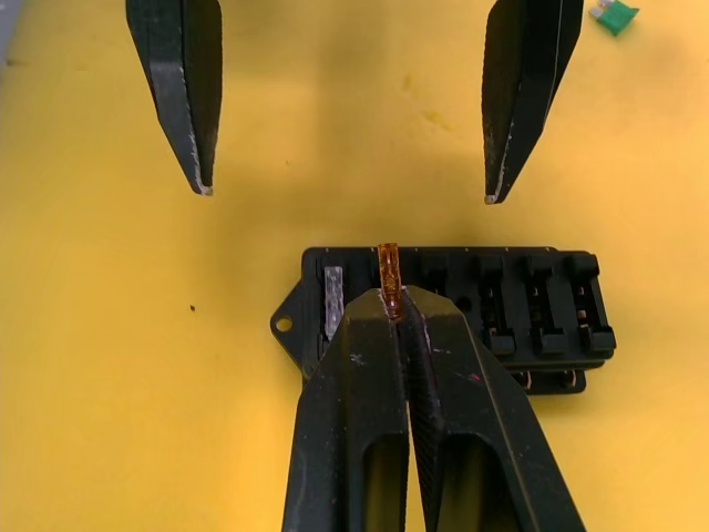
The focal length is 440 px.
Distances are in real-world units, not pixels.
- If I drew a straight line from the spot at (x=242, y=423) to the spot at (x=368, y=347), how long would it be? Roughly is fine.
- Approx. 3 inches
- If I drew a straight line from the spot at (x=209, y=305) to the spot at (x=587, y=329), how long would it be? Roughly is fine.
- Approx. 5 inches
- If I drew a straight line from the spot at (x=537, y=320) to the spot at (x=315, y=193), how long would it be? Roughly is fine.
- Approx. 3 inches
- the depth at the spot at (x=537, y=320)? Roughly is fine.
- Approx. 5 inches
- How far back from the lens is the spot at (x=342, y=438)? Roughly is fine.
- Approx. 2 inches
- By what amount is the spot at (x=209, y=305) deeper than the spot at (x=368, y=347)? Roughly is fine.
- Approx. 3 inches
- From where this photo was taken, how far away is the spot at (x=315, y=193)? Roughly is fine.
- Approx. 6 inches
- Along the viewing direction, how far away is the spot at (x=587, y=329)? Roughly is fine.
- Approx. 5 inches
